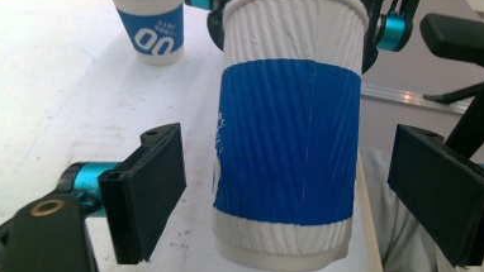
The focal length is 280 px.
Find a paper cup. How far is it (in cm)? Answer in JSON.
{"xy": [294, 24], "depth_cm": 8.5}
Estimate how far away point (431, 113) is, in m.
1.224
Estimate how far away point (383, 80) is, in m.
1.354
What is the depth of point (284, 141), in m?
0.086
